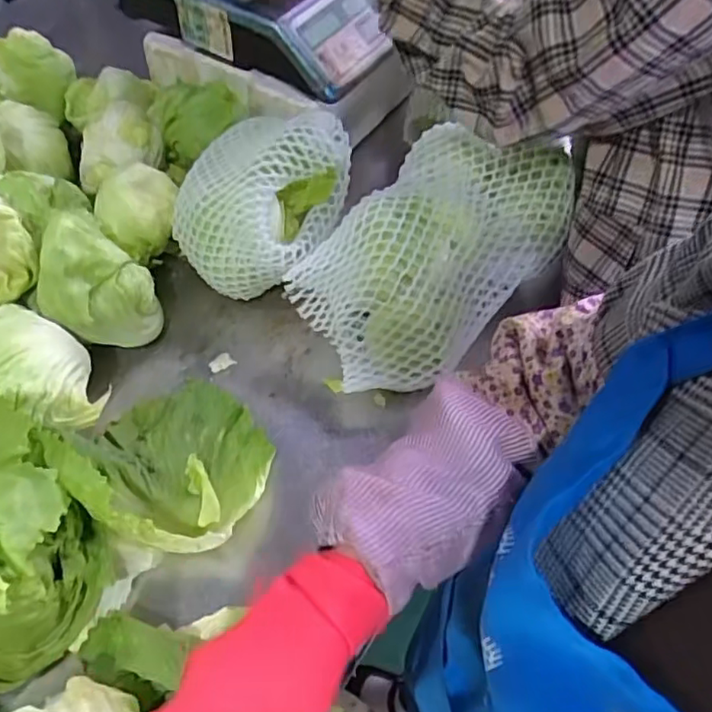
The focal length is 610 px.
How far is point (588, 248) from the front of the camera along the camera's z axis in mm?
634

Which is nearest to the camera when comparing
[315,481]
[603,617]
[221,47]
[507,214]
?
[603,617]

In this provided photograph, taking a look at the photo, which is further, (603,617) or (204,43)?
(204,43)

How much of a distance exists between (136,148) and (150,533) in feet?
1.63

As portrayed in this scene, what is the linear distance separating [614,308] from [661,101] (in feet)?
0.97

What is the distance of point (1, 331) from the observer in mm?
529

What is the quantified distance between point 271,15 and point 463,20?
239mm

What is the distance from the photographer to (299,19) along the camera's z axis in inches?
28.98

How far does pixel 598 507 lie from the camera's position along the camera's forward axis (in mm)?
254

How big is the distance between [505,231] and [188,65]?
48.8cm

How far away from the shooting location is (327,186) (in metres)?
0.69

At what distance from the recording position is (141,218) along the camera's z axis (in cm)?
65.6

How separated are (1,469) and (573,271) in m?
0.56

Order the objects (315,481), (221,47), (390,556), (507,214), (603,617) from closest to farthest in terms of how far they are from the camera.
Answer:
(603,617) → (390,556) → (315,481) → (507,214) → (221,47)

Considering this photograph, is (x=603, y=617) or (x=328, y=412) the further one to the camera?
(x=328, y=412)

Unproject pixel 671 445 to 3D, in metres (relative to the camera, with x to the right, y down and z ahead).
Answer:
(0.120, 0.035, 0.236)

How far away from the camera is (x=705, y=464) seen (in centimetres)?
21.7

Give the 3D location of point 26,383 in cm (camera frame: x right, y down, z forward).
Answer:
(-28.5, 2.4, 51.4)

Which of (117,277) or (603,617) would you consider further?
(117,277)

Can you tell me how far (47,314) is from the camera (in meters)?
0.59

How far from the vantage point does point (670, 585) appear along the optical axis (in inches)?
8.51

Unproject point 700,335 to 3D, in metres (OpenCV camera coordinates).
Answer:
(0.134, -0.008, 0.243)

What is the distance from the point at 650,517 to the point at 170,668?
0.37 meters
